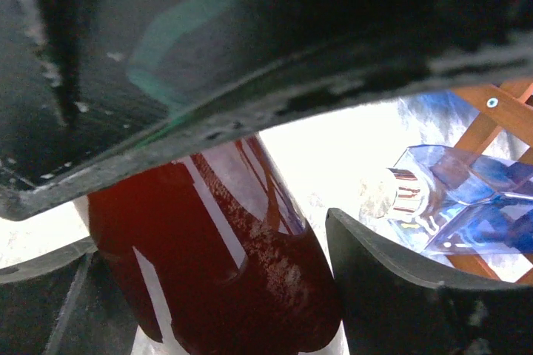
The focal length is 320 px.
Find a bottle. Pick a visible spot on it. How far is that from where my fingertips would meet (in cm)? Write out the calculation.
Where the fingertips would meet: pixel (241, 216), depth: about 14.9 cm
Bottle: pixel (466, 203), depth: about 19.1 cm
Forward = object depth - fingertip depth = 19.1 - 14.9 = 4.2 cm
Right of the fingertips: about 13.3 cm
Down from the fingertips: about -0.2 cm
Total distance = sqrt(forward^2 + right^2 + down^2) = sqrt(4.2^2 + 13.3^2 + (-0.2)^2) = 13.9 cm
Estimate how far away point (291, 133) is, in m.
0.27
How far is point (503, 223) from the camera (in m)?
0.22
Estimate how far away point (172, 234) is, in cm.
7.5
